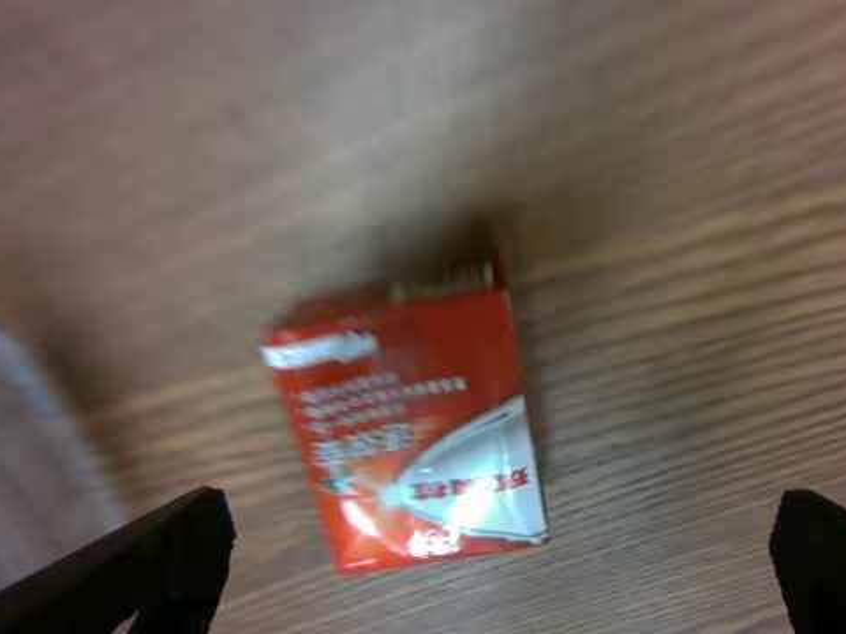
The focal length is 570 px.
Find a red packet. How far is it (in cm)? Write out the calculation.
Pixel: (390, 360)
Edges: (301, 446), (524, 401)
Apparent size = sqrt((524 - 301)^2 + (446 - 401)^2) = 227 px
Real size ≈ 6.7 cm
Depth = focal length * real size / apparent size = 570 * 6.7 / 227 = 16.8 cm
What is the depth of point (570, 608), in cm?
22.8
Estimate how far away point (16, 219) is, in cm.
17.8
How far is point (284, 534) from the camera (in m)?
0.214
